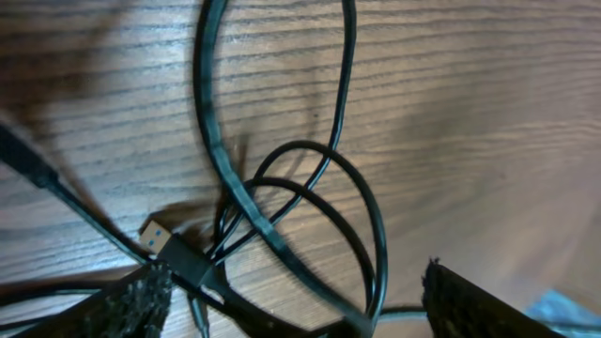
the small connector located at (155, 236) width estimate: 1.3 cm
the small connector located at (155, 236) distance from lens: 15.4 cm
